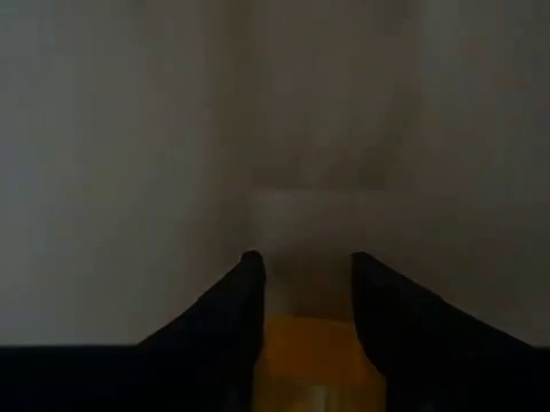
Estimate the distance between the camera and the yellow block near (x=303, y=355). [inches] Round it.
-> 4 inches
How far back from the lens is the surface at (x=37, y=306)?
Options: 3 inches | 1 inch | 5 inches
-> 5 inches
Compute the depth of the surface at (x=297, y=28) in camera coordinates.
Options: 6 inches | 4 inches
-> 4 inches
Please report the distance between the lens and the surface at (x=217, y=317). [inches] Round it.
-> 3 inches
